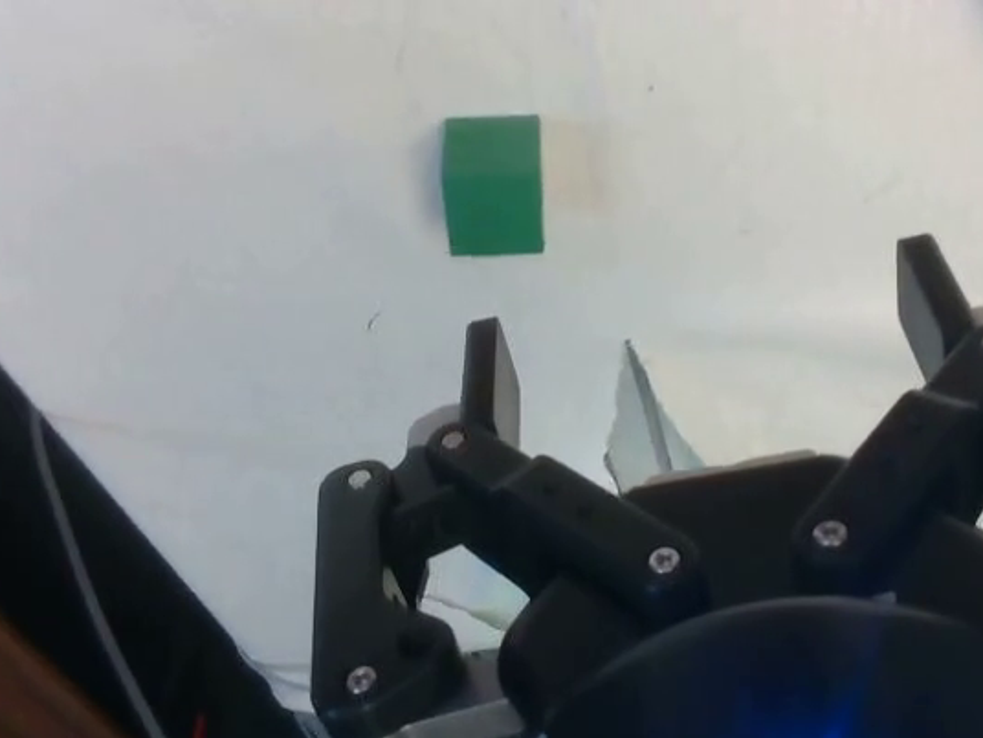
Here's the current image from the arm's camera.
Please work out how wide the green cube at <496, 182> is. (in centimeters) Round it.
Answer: I'd say 5 cm.
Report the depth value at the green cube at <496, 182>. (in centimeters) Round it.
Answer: Looks like 54 cm.
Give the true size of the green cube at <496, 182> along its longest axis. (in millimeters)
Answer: 69 mm.
